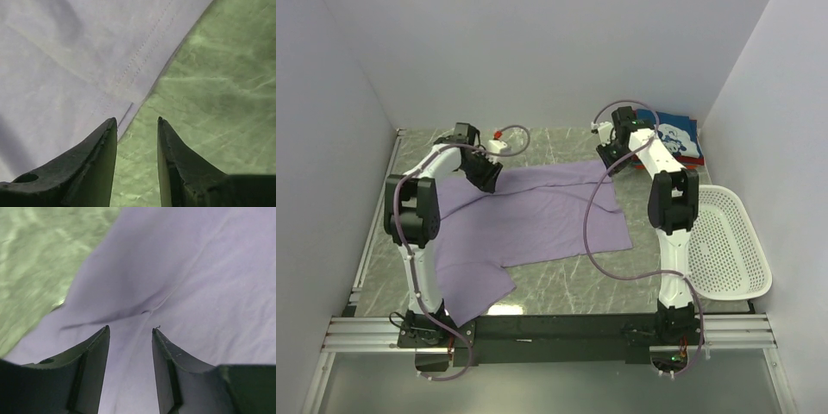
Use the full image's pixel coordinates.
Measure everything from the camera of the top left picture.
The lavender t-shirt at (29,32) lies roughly 9.3cm from the fingertips.
